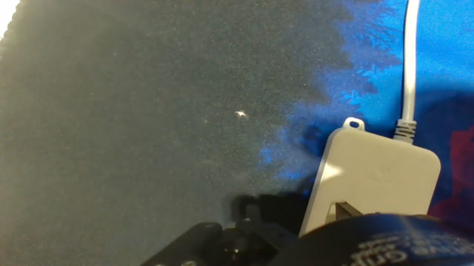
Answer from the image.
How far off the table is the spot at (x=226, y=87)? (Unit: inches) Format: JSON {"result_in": 0}
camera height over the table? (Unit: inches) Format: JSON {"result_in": 10}
